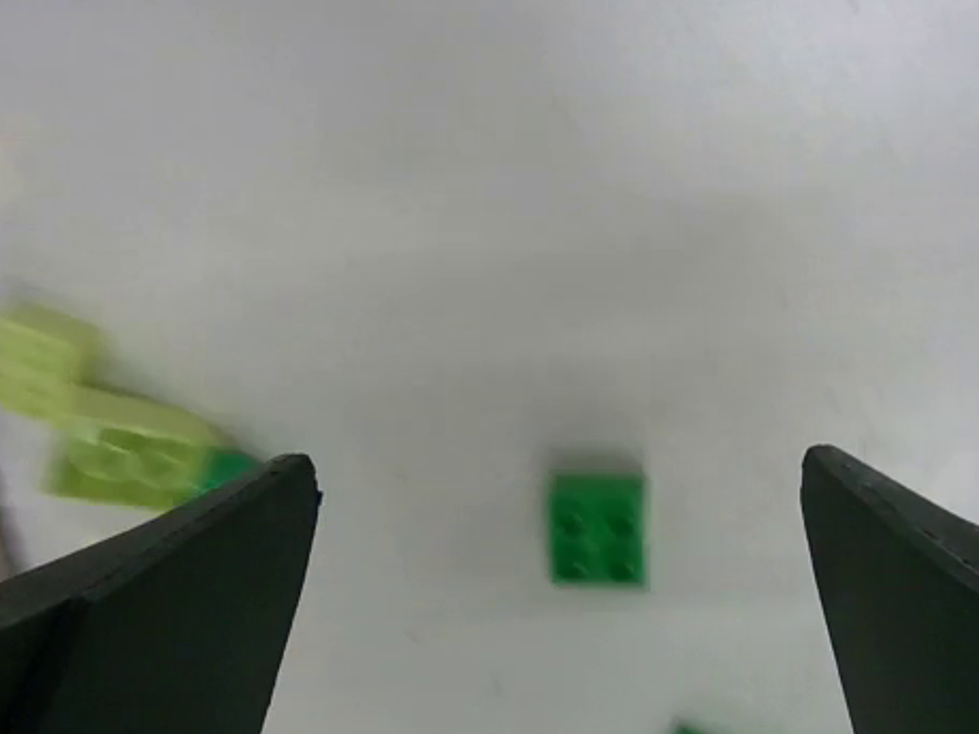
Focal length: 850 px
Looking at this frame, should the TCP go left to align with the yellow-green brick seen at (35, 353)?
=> Yes
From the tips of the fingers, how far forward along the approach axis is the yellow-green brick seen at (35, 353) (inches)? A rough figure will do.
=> 4 in
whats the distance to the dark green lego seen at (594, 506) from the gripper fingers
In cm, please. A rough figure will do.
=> 12 cm
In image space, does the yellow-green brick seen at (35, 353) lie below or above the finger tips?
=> Above
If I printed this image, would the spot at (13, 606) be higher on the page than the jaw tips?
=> No
